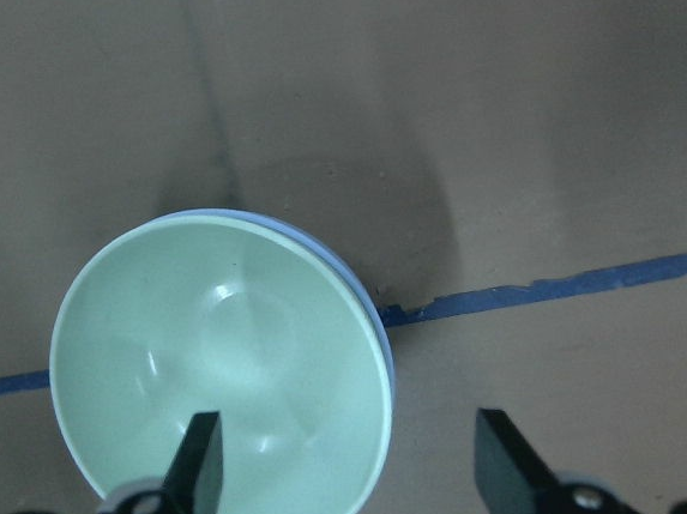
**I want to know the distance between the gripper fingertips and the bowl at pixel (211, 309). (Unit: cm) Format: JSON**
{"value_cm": 11.7}

